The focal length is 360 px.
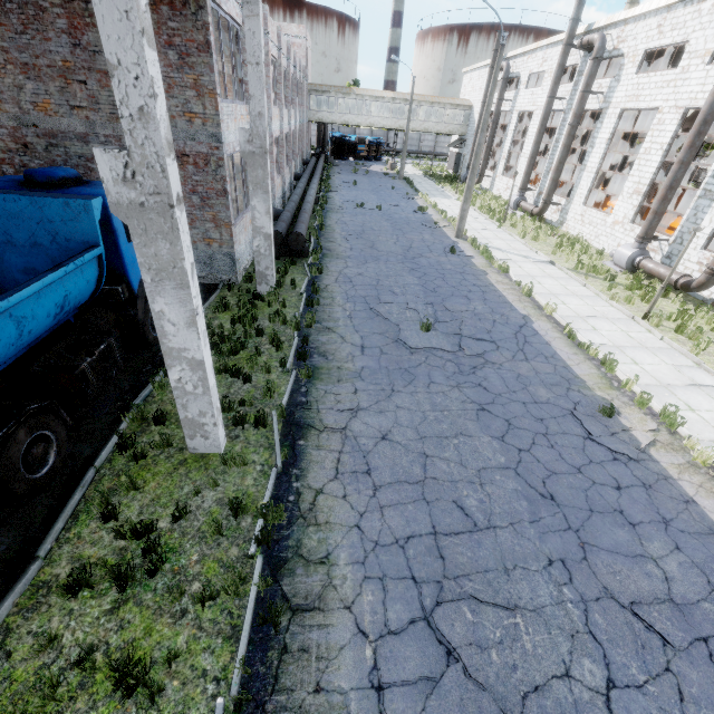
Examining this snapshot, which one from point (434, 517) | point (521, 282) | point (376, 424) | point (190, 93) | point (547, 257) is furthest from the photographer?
point (547, 257)

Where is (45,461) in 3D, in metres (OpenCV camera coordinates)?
(-5.08, 1.70, 5.81)

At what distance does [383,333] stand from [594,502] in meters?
6.55

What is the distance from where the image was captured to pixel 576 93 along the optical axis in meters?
23.8

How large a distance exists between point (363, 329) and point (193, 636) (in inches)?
320

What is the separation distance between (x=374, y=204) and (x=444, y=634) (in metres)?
26.8

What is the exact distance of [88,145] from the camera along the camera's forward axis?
1036cm

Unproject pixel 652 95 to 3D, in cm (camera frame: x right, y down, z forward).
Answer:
(1497, -1327, 1811)

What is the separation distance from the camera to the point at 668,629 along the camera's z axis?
478cm

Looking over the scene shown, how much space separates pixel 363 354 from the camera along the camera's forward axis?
9805mm

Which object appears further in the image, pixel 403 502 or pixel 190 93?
pixel 190 93

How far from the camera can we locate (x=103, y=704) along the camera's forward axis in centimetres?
380

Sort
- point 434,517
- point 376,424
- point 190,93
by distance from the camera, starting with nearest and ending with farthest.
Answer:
point 434,517
point 376,424
point 190,93

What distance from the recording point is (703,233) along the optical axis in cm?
1537

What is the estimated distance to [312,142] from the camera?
63.2 m

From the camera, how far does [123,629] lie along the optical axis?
14.3 feet

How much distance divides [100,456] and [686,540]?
10022mm

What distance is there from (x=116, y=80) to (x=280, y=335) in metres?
7.04

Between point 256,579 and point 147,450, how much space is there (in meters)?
3.33

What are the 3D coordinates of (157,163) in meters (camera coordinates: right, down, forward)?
(-2.23, -2.17, 3.99)

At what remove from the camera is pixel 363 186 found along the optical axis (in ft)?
109

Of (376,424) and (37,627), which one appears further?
(376,424)

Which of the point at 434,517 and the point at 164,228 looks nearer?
the point at 164,228
